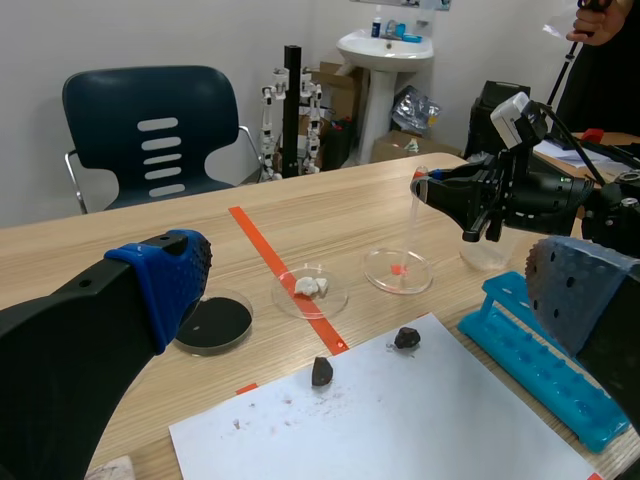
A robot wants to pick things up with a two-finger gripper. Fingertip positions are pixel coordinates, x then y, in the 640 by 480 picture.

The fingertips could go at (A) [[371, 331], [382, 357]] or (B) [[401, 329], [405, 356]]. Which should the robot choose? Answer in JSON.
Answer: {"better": "B", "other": "misses"}

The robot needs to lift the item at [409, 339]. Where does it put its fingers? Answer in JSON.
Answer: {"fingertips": [[398, 321], [414, 364]]}

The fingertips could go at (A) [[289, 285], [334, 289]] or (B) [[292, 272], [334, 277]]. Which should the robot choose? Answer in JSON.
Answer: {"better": "A", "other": "misses"}

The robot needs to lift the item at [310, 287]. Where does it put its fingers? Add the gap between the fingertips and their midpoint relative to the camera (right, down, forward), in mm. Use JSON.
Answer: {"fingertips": [[292, 303], [332, 279]], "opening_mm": 68, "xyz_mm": [-12, 53, 474]}

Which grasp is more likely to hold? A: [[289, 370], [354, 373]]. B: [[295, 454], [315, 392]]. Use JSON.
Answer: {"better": "A", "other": "misses"}

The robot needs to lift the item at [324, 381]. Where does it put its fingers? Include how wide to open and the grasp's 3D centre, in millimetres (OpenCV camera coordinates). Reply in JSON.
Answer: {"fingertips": [[300, 374], [342, 380]], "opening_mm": 40, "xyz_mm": [-2, 124, 373]}

